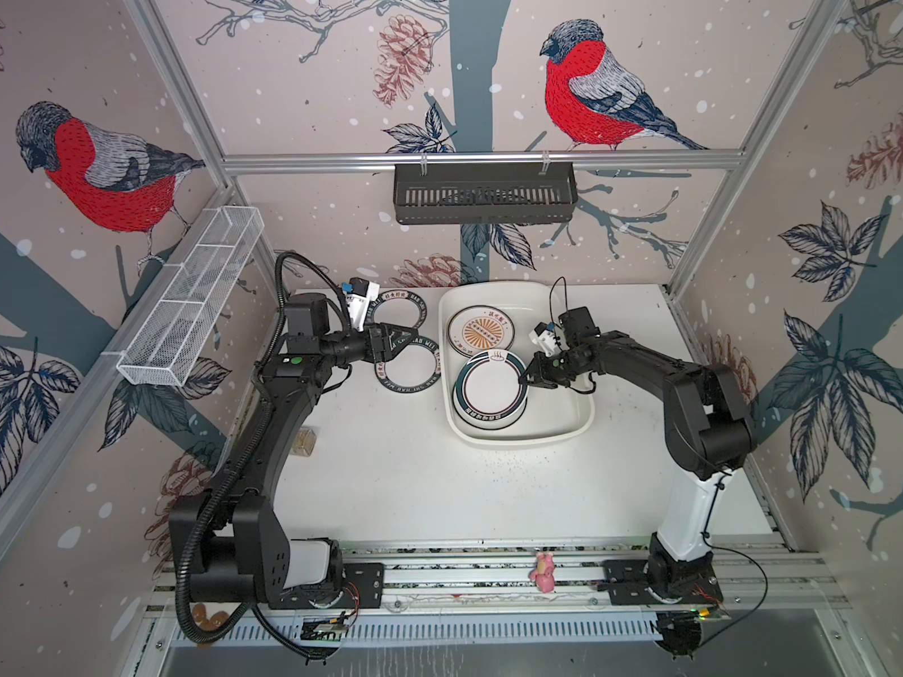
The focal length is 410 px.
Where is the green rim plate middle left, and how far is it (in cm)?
(415, 369), 108.9 cm
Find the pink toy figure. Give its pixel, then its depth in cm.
(542, 574), 73.5 cm
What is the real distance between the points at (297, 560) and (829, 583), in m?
0.94
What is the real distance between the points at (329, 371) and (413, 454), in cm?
36.3
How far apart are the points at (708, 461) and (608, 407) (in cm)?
46.2
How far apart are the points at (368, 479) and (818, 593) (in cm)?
87.0
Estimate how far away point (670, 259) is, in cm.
119.7
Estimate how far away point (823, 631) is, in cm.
70.7
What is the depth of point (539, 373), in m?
0.86
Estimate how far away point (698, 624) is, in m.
0.71
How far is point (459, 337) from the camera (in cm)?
109.7
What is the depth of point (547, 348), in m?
0.91
